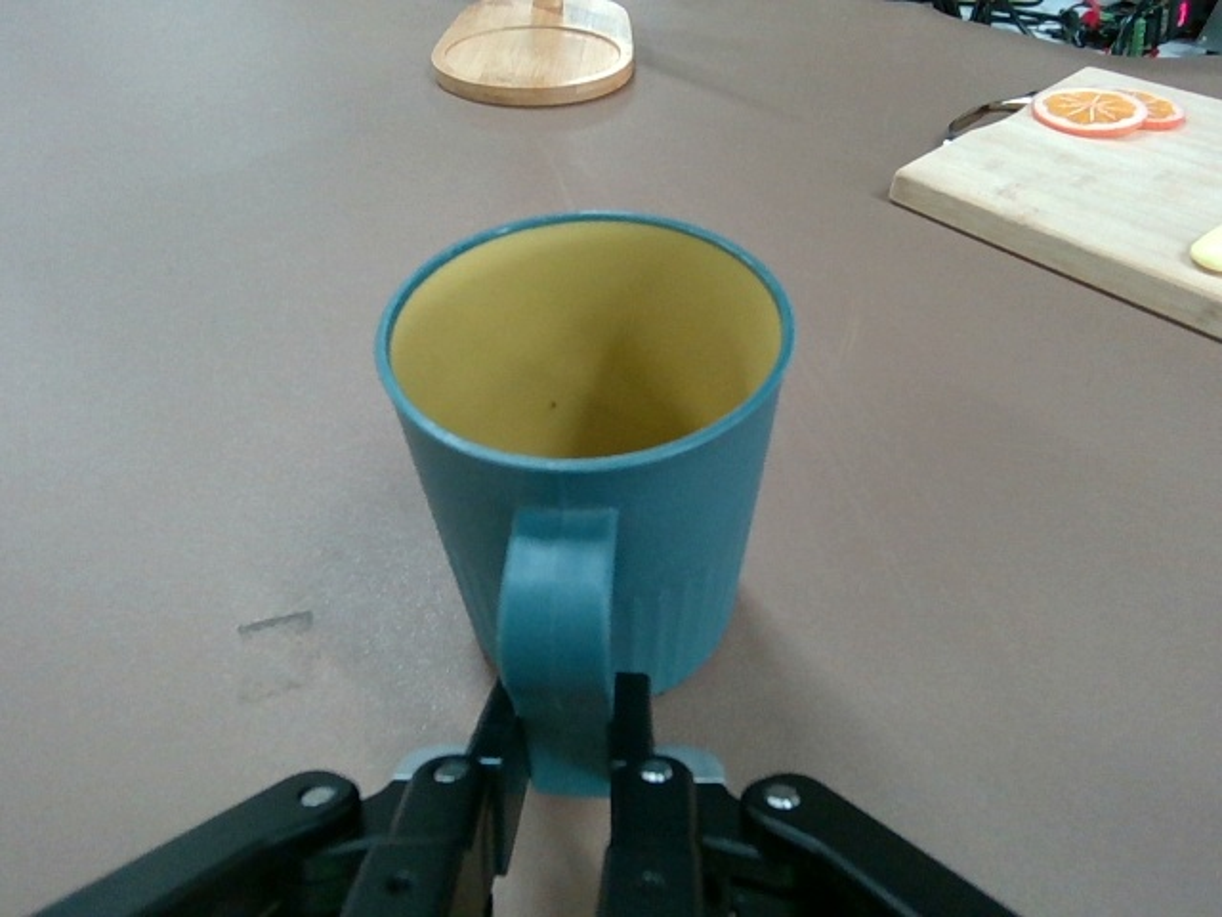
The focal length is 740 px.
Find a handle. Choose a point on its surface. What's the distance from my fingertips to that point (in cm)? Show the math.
Where the fingertips would meet: pixel (570, 746), depth ≈ 16.4 cm
Handle: pixel (554, 619), depth ≈ 11.8 cm
Forward = object depth - fingertip depth = 11.8 - 16.4 = -4.6 cm
Right of the fingertips ≈ 0.0 cm
Down from the fingertips ≈ -3.8 cm
Total distance = sqrt(forward^2 + right^2 + down^2) = sqrt((-4.6)^2 + 0.0^2 + (-3.8)^2) = 6.0 cm
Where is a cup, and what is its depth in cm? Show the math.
Location: (583, 363)
Edges: (539, 218), (703, 660)
Apparent size = sqrt((703 - 539)^2 + (660 - 218)^2) = 471 px
True size ≈ 11.8 cm
Depth = focal length * true size / apparent size = 740 * 11.8 / 471 = 18.5 cm
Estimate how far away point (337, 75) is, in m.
0.499
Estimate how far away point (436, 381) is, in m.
0.167
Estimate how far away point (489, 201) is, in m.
0.379
